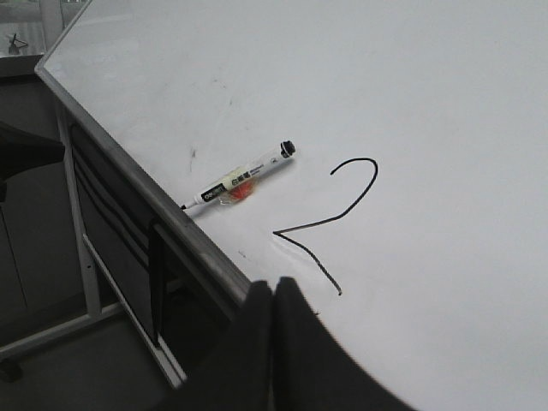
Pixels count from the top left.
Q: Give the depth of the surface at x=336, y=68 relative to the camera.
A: Around 42.5 centimetres.
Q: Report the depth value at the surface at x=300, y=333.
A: Its depth is about 8.2 centimetres.
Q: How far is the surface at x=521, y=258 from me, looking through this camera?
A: About 27.6 centimetres from the camera.
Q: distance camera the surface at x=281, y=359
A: It's about 8.7 centimetres away.
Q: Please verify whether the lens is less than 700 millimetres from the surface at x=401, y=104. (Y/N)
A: Y
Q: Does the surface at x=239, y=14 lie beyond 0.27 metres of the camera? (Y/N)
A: Y
